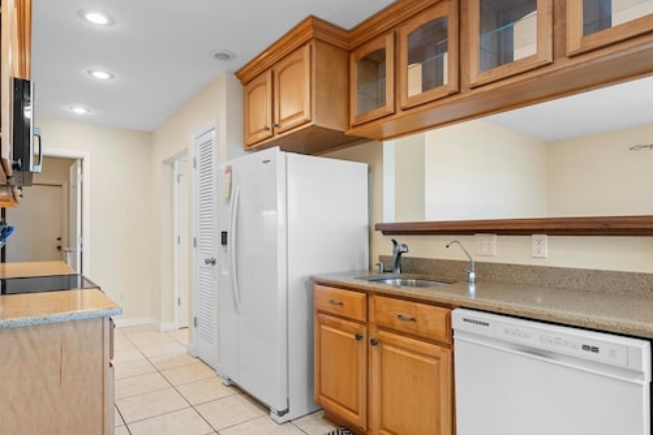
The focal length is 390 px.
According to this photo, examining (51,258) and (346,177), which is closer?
(346,177)

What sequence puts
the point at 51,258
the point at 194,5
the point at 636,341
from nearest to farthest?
1. the point at 636,341
2. the point at 194,5
3. the point at 51,258

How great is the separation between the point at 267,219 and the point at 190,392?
57.5 inches

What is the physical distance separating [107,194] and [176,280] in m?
1.36

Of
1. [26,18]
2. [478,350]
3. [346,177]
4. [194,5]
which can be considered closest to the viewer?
[478,350]

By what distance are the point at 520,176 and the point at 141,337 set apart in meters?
4.74

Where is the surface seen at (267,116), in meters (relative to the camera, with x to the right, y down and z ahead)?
(-0.44, -0.74, 2.88)

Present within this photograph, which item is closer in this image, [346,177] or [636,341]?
[636,341]

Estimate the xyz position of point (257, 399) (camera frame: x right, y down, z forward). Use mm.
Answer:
(-471, 1230, 2611)

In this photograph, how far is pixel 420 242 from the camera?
2523 millimetres

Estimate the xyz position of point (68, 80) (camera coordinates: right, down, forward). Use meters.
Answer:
(-2.23, -1.18, 3.32)

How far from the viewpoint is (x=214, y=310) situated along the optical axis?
324 centimetres

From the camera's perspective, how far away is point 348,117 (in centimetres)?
259

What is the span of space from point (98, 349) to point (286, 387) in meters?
1.38

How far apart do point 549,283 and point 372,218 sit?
4.00ft

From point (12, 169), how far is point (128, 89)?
2313mm

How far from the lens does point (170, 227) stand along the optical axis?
477 centimetres

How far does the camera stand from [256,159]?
2.60 meters

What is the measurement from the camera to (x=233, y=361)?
2826 mm

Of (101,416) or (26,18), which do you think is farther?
(26,18)

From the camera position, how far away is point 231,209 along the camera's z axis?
280cm

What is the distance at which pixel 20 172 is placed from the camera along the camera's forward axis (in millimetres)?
1846

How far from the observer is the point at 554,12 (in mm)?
1601
